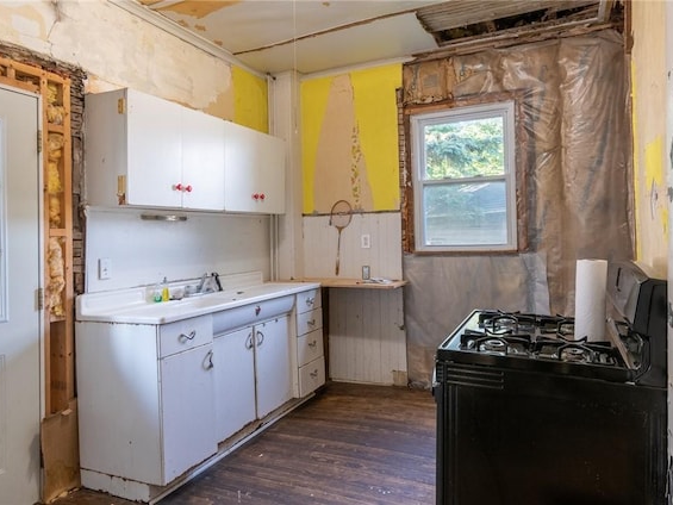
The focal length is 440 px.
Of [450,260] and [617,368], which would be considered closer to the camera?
[617,368]

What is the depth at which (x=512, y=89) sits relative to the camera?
3.30 meters

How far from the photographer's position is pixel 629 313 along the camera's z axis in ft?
4.21

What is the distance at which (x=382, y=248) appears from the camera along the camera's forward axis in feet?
12.4

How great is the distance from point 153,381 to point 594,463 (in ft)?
6.14

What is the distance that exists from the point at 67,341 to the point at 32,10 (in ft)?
5.58

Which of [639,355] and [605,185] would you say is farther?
[605,185]

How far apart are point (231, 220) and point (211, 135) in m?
0.82

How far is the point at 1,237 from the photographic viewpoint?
2139mm

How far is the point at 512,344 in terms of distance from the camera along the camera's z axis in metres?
1.51

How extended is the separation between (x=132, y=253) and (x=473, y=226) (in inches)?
97.2

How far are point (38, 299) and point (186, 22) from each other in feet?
6.60

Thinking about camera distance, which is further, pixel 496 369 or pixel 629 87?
pixel 629 87

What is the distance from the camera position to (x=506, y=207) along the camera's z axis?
3369 mm

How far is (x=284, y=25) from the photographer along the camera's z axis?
3144mm

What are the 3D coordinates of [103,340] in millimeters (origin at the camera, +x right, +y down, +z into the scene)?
(-1210, 454, 2324)

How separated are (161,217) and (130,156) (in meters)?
0.62

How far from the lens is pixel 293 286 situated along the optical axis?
343 cm

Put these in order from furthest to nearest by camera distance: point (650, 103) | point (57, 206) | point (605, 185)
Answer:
point (605, 185) > point (57, 206) > point (650, 103)

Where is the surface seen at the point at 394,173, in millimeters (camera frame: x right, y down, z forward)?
(494, -669, 3724)

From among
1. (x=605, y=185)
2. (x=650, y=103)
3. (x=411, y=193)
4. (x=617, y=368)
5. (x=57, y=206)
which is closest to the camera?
(x=617, y=368)

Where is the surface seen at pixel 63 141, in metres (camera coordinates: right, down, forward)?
(-1.45, -0.59, 2.39)

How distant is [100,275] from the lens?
2.54m
